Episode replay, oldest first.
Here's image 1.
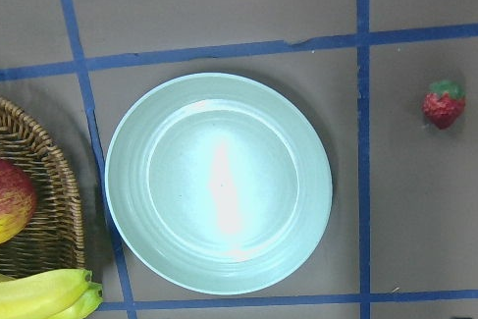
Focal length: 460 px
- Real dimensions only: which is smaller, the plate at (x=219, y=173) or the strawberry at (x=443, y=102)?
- The strawberry.
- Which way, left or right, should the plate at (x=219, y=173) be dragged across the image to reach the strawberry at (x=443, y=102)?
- Right.
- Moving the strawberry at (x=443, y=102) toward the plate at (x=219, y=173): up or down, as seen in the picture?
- Down.
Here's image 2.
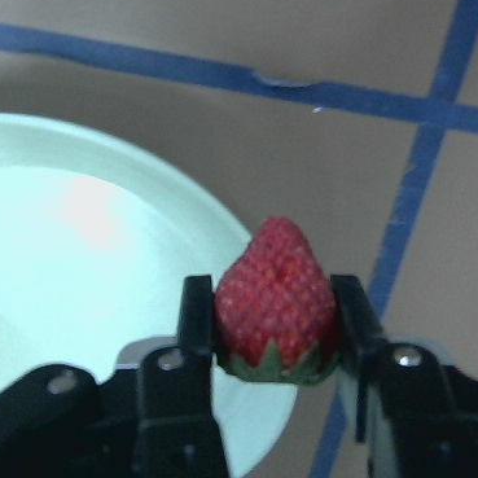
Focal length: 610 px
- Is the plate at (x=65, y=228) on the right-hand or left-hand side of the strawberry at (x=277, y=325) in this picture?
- Left.
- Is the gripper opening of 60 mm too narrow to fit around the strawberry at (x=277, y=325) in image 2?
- No.
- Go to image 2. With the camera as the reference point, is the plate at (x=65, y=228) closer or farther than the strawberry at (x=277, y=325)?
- Farther.
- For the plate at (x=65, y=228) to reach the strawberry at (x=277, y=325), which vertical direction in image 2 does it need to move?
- Down.
